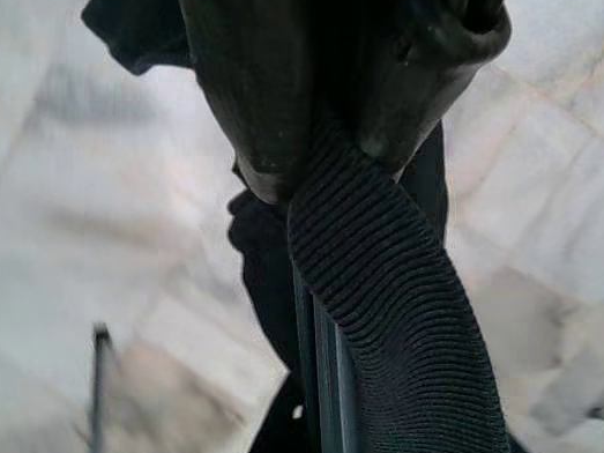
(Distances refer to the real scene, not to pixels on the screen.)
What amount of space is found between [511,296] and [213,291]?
605 mm

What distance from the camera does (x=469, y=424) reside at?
0.081 metres

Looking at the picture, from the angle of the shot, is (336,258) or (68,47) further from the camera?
(68,47)

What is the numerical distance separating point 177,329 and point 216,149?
1.219ft

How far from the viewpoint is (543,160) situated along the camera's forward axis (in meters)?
0.835

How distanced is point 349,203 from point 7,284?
948 millimetres

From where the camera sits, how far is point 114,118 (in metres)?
0.741

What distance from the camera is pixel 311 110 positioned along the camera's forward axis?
0.220 feet

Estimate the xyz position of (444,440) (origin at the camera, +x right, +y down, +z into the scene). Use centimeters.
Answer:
(2.7, 4.0, 8.5)

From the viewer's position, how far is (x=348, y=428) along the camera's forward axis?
0.341 ft

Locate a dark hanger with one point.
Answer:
[322,402]

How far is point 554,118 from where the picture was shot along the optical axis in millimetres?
808

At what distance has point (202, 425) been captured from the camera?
1.015 meters

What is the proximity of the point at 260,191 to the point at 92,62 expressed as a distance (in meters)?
0.741

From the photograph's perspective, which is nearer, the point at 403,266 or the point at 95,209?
the point at 403,266

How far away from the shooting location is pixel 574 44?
76.4 cm

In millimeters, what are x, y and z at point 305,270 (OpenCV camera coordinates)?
(1, 8, 78)
